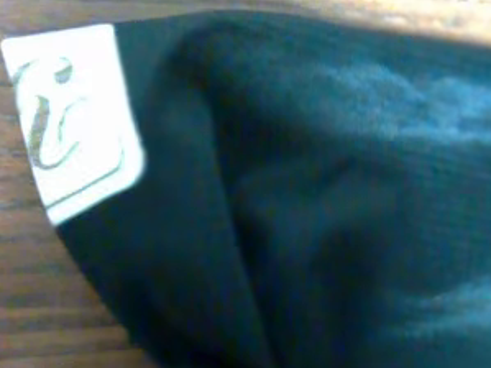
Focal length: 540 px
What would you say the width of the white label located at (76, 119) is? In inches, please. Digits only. 0.8
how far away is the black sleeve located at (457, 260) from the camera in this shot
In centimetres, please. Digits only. 10.8
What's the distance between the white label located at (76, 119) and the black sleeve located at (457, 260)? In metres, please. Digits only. 0.078
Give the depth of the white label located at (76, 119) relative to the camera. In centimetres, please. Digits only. 9.7
